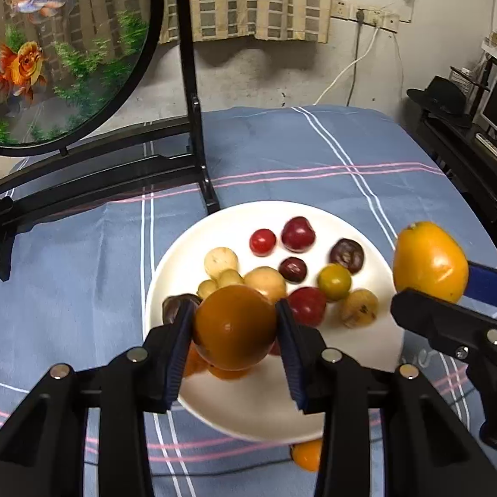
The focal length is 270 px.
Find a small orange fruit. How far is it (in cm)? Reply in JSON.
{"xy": [430, 264], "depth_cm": 8.3}
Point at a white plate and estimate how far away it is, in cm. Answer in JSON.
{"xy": [251, 408], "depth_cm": 19.9}
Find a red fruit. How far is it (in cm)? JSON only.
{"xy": [296, 235], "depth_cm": 28.1}
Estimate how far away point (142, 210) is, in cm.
35.6
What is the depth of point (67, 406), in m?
0.050
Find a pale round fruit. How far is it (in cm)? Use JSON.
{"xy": [265, 279], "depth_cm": 24.9}
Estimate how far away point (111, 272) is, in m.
0.291
